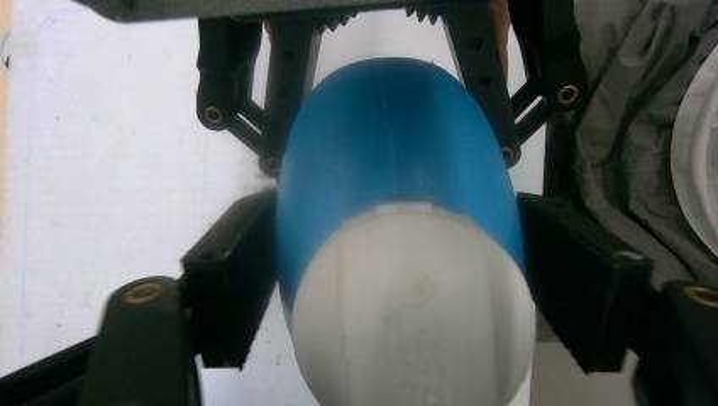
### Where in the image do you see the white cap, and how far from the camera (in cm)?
x=415, y=312, 5 centimeters

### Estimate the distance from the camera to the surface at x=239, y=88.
About 9 centimeters

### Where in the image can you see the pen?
The camera can't see the pen from here.

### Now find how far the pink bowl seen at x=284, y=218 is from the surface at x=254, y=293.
I can't tell, because I don't see any pink bowl.

